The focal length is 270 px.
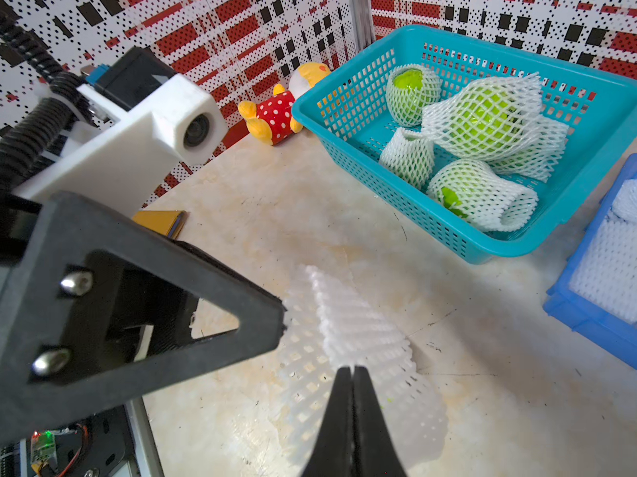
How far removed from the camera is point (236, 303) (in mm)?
102

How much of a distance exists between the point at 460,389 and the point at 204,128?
0.299 m

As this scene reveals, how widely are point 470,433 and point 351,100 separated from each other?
437 millimetres

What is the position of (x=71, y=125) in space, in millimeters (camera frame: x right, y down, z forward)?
(-111, -48, 133)

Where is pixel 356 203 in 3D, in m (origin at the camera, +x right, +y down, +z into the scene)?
(0.061, -0.050, 0.406)

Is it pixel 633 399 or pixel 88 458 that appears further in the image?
pixel 88 458

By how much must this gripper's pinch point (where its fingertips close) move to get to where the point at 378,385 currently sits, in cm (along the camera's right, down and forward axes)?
(1.4, 0.5, 0.9)

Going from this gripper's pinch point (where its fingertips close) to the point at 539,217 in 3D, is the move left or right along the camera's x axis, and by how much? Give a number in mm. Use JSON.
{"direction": "right", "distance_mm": 178}

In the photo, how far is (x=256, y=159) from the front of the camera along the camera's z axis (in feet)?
1.726

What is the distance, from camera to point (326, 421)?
7.2 centimetres

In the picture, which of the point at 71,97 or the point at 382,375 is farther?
the point at 71,97

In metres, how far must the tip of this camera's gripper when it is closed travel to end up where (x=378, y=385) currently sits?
0.017

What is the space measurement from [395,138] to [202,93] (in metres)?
0.240

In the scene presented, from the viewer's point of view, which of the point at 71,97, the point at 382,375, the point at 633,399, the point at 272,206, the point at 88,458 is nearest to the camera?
the point at 382,375

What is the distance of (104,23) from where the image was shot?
42.1cm

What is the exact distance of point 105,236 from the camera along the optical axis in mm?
91

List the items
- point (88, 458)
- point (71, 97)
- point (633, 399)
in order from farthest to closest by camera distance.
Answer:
1. point (88, 458)
2. point (633, 399)
3. point (71, 97)

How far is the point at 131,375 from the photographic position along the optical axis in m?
0.091

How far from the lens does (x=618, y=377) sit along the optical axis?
22.0cm

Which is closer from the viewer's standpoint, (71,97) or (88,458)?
(71,97)

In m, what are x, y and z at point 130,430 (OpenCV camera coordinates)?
(-0.211, 0.203, 0.329)

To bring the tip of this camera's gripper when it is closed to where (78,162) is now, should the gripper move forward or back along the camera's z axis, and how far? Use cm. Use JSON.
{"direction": "forward", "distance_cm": 2.0}

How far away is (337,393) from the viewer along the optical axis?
8.2cm

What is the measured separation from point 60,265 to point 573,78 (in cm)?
46.0

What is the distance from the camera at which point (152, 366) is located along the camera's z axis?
3.64 inches

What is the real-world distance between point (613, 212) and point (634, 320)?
0.126m

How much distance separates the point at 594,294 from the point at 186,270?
32.2 centimetres
